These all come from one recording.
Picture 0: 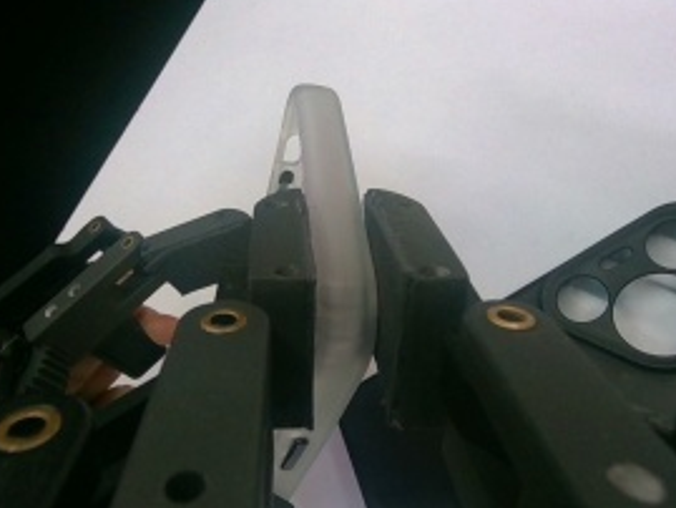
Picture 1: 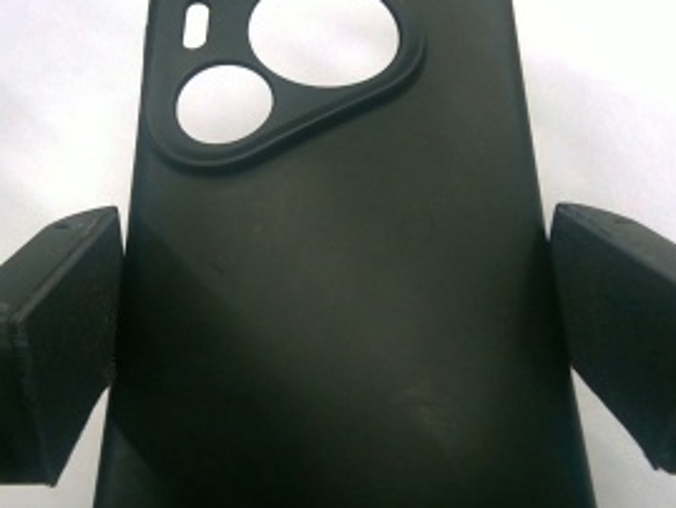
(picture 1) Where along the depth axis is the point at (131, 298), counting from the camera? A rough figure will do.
102 millimetres
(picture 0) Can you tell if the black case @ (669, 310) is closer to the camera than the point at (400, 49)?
yes
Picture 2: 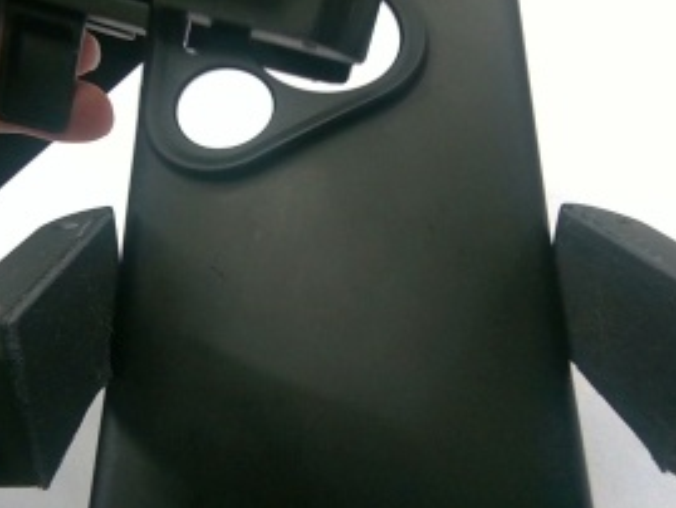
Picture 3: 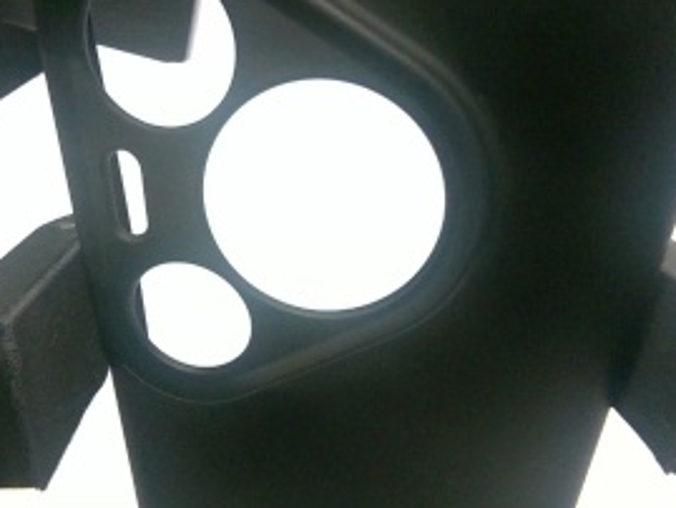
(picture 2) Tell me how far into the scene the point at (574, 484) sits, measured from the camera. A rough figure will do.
90 millimetres
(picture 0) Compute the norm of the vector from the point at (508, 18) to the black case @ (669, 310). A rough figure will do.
170 millimetres
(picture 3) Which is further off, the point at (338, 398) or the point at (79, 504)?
the point at (79, 504)
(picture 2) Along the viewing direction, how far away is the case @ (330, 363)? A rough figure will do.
94 millimetres
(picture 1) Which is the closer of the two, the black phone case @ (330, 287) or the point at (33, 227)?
the black phone case @ (330, 287)
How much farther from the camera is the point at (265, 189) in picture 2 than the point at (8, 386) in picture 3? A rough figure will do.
39 millimetres
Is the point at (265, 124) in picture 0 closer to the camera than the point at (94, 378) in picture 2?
no
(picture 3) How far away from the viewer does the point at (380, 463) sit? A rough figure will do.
89 millimetres
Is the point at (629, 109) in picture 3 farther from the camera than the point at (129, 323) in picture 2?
no
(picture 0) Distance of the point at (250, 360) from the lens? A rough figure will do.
64 millimetres
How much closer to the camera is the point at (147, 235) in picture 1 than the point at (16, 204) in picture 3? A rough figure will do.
203 millimetres
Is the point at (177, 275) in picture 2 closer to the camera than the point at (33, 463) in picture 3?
no
